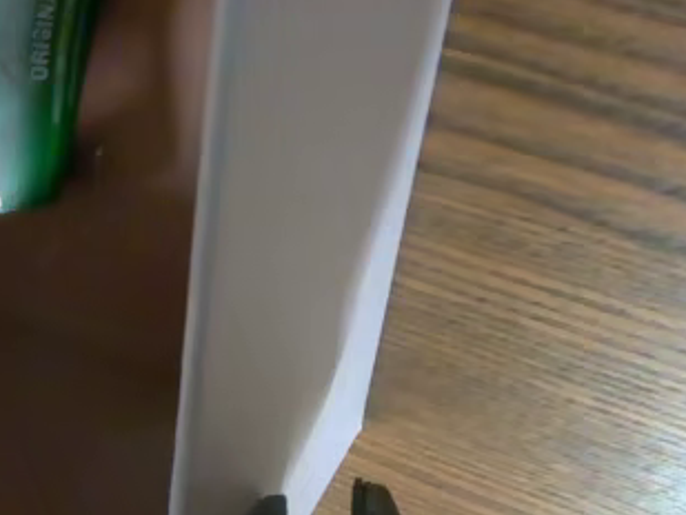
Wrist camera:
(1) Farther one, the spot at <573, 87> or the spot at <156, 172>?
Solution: the spot at <156, 172>
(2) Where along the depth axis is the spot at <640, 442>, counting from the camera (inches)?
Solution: 5.8 inches
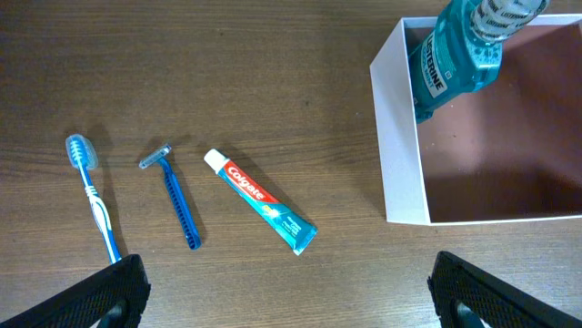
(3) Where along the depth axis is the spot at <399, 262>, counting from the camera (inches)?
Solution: 12.8 inches
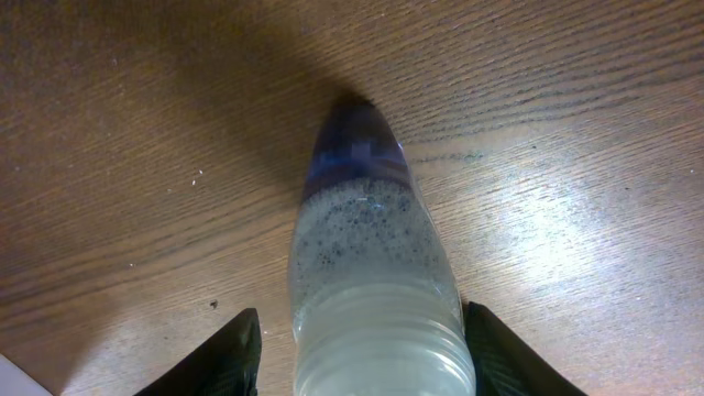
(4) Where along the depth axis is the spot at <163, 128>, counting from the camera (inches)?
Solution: 6.9 inches
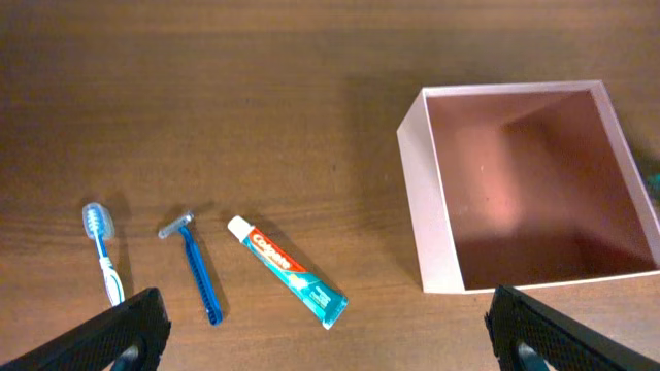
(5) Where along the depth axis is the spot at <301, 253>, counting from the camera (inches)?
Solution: 14.0 inches
